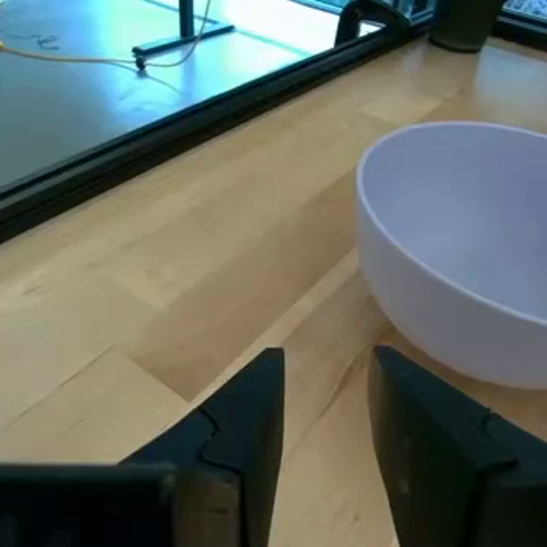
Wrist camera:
Prompt: Is the bowl at x=544, y=269 to the gripper's left or to its right?
Response: right

Prompt: Tell me the along-axis distance from the gripper's tips to the bowl at x=544, y=269. (in cm)
Response: 16.3

